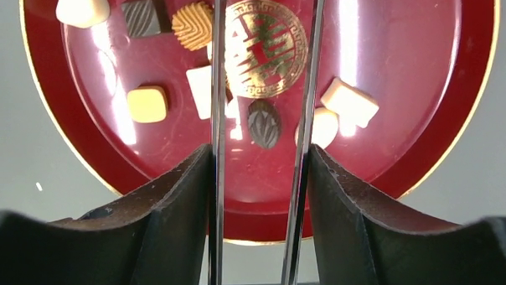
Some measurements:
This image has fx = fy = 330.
(1) From the tips of the fingers, how far is it to the round red plate at pixel (412, 17)?
a: 15.1 cm
b: 10.0 cm
Solution: a
(2) sideways offset the round gold emblem at pixel (265, 33) vs gripper
Solution: Right by 0.2 cm.
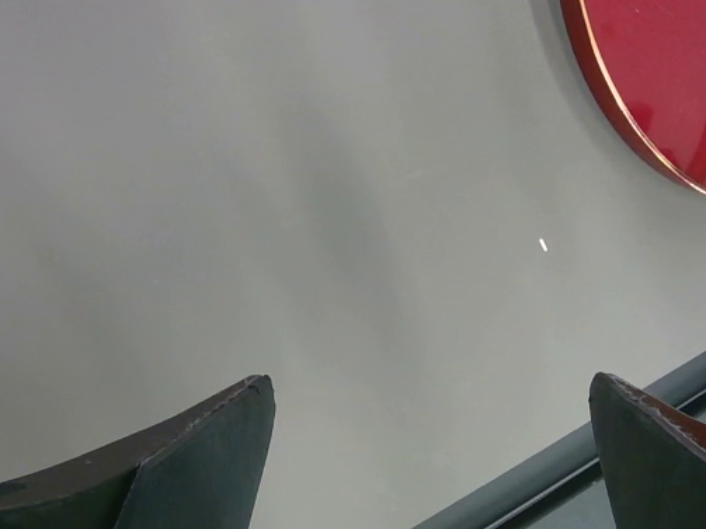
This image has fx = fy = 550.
(3) From the tips of the fingers, how far is it to the red plate at pixel (677, 56)?
a: 66.6 cm
b: 146.4 cm
c: 30.3 cm
d: 322.1 cm
Solution: c
